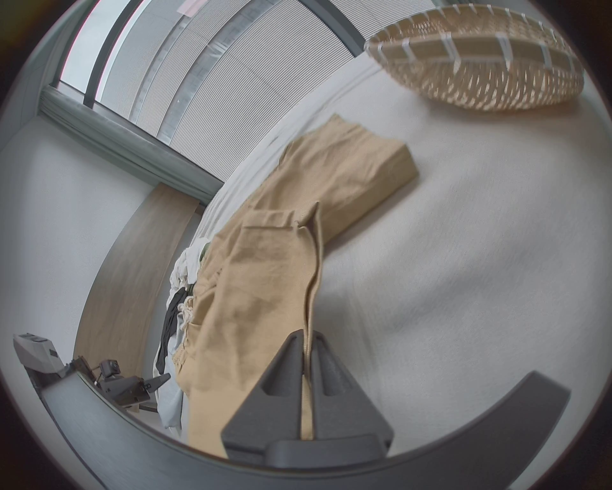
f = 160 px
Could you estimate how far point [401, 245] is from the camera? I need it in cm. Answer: I'd say 9.2 cm.
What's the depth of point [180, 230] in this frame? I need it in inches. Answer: About 39.8 in.
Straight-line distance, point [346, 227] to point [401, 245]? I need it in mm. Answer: The distance is about 46 mm.
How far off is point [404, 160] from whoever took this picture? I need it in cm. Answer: That's 9.5 cm.
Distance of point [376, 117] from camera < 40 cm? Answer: Yes
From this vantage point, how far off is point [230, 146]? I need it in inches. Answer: 40.1 in, roughly.
